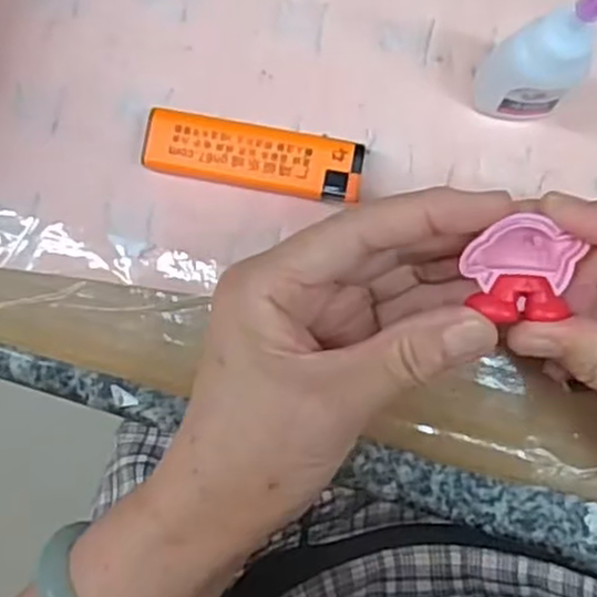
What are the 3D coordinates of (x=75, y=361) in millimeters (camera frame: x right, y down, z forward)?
(-85, 24, 296)

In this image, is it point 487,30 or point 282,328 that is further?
point 487,30

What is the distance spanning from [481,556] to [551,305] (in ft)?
0.50

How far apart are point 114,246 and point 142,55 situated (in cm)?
7.4

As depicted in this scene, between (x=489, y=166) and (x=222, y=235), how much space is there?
10.4 centimetres

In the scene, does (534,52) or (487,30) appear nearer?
(534,52)

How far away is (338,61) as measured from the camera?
0.29 m

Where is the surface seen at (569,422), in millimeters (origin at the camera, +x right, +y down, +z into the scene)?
(103, 47, 297)

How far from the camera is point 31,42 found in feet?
0.97

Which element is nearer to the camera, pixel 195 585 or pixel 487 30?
pixel 195 585

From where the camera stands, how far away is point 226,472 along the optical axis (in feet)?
0.78

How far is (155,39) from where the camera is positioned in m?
0.29

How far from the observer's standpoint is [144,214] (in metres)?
0.29

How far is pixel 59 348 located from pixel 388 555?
0.547ft

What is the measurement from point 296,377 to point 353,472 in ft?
0.28

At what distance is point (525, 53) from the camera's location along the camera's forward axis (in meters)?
0.24

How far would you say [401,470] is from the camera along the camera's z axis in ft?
0.98

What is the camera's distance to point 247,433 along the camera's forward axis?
0.766ft

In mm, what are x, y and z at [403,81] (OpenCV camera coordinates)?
(40, -83, 293)

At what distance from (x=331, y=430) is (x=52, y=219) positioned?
0.462 ft

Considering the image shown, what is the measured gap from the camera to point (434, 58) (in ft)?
0.96
